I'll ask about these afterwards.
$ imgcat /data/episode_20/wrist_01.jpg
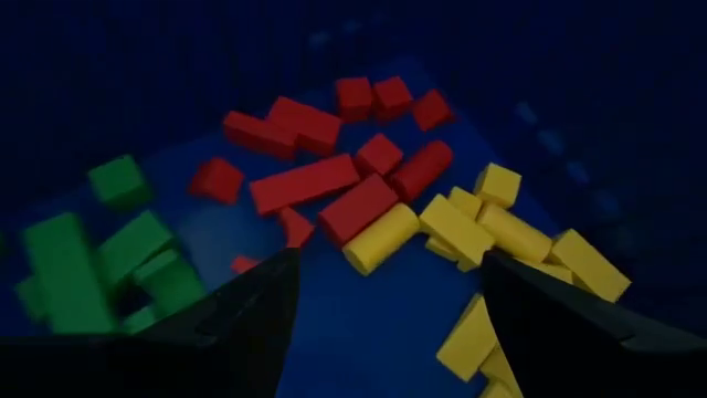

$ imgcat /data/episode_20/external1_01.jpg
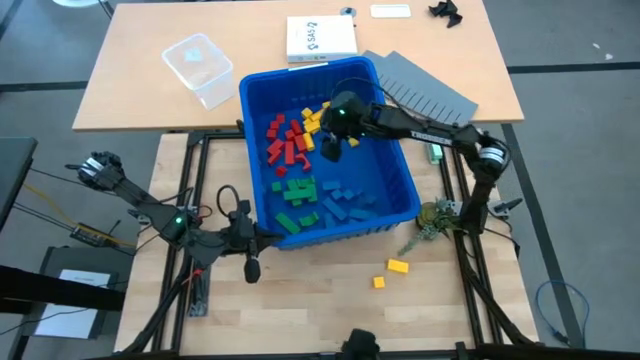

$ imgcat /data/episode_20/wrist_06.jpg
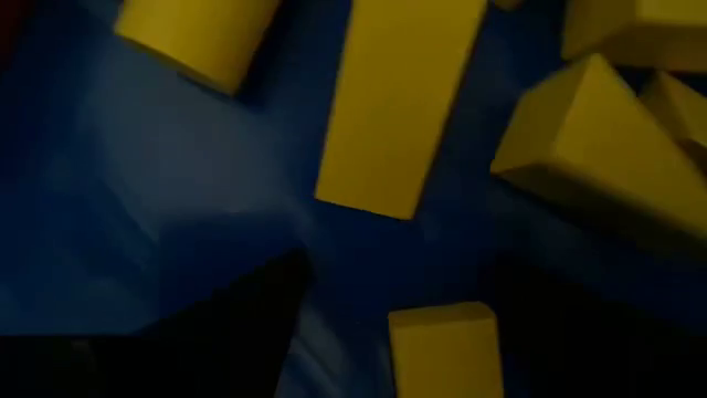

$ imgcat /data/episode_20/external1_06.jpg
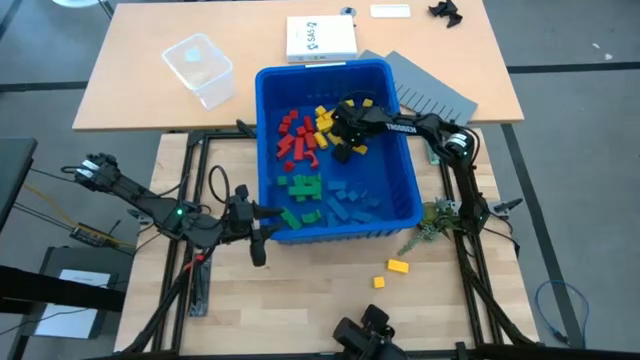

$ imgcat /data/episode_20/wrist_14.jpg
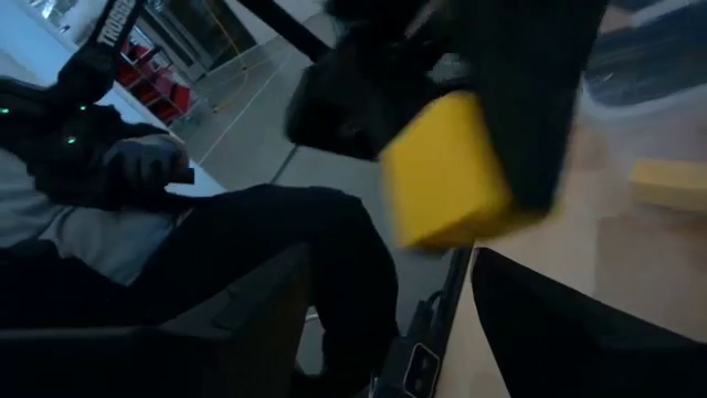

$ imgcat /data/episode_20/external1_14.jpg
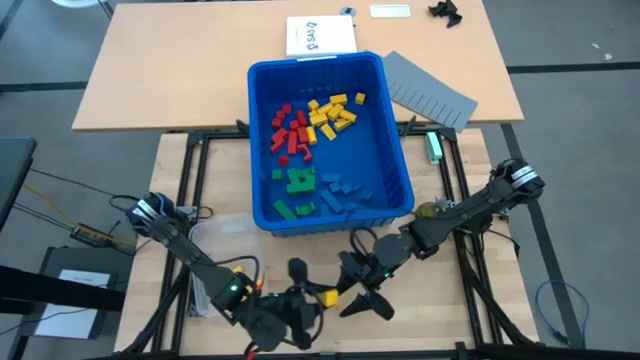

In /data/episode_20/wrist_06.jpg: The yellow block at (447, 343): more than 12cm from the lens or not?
Nope
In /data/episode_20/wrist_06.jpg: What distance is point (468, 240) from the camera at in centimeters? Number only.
10.3
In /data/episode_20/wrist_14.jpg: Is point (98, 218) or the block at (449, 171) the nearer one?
block at (449, 171)
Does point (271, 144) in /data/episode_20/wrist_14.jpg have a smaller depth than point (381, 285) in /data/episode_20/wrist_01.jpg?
Nope
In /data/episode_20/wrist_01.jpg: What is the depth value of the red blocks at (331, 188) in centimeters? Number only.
30.1
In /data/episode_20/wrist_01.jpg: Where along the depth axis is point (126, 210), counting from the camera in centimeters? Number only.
28.5
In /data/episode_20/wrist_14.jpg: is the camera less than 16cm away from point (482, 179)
Yep
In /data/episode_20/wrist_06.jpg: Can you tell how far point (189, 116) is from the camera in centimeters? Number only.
10.0
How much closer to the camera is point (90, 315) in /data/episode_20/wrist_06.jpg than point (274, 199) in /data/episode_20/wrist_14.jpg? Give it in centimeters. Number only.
59.4
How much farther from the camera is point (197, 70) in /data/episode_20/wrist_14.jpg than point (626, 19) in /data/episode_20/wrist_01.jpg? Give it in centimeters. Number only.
432.6
